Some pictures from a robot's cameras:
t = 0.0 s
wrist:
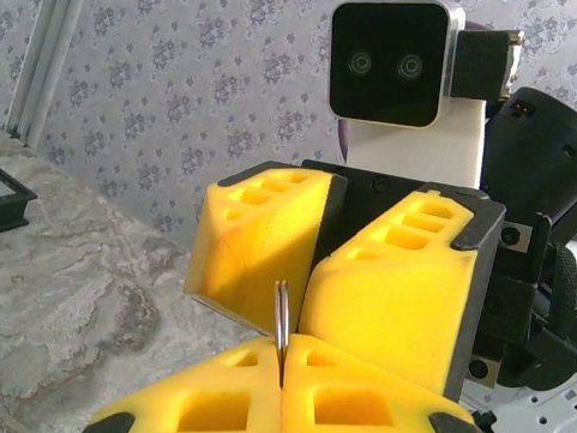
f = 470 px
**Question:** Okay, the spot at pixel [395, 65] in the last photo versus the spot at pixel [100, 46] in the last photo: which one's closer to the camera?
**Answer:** the spot at pixel [395, 65] in the last photo

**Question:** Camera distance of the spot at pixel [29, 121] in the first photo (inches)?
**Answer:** roughly 31.3 inches

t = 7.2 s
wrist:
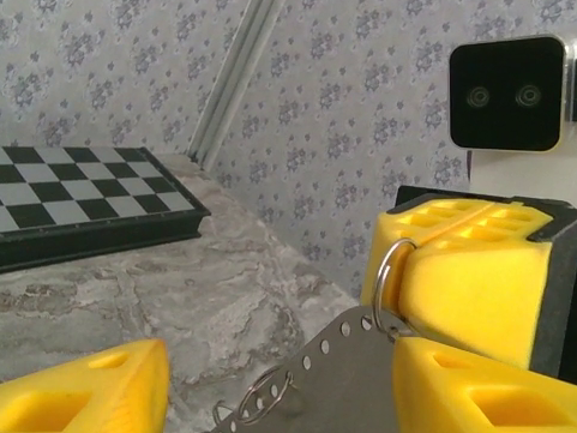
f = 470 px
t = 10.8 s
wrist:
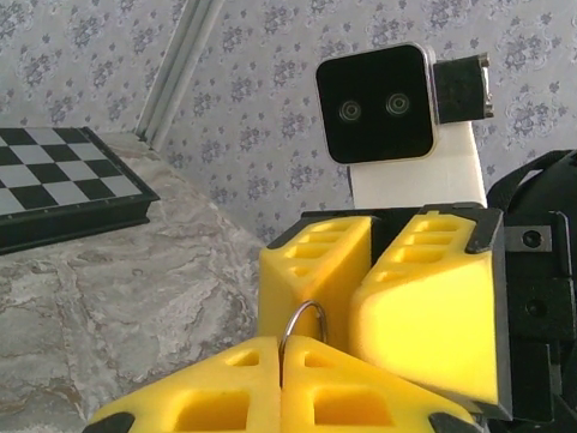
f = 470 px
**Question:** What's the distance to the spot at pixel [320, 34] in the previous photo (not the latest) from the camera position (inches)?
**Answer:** roughly 31.0 inches

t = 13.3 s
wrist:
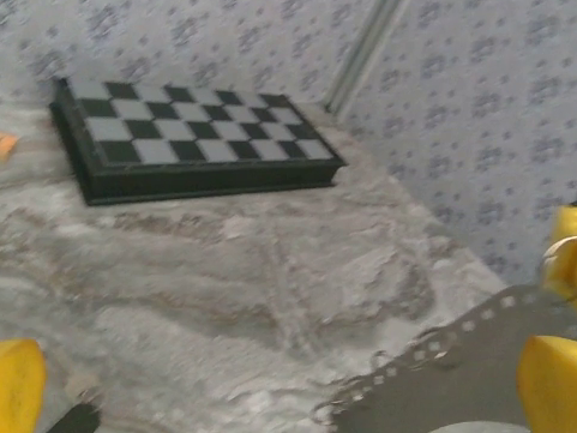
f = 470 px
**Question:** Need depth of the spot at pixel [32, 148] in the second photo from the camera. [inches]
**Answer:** roughly 23.5 inches

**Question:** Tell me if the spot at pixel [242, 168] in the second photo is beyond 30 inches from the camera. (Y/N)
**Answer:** Y

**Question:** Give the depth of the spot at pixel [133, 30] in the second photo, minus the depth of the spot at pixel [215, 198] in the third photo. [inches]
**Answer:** -8.2 inches

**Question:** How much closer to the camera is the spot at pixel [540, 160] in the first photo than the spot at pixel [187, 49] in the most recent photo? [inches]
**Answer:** 17.6 inches

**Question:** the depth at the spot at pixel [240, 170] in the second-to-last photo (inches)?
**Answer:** roughly 33.1 inches

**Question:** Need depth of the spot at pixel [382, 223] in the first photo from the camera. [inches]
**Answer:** roughly 4.6 inches

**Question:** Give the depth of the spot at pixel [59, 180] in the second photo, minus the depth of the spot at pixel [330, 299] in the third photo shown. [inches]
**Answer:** 17.7 inches

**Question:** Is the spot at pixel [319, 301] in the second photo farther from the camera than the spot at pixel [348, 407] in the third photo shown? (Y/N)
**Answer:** Y

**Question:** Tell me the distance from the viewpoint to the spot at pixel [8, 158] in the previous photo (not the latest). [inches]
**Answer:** roughly 21.2 inches

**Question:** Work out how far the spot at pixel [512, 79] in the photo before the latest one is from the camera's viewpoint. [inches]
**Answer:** roughly 24.5 inches

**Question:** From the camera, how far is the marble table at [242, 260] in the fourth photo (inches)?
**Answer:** roughly 19.8 inches

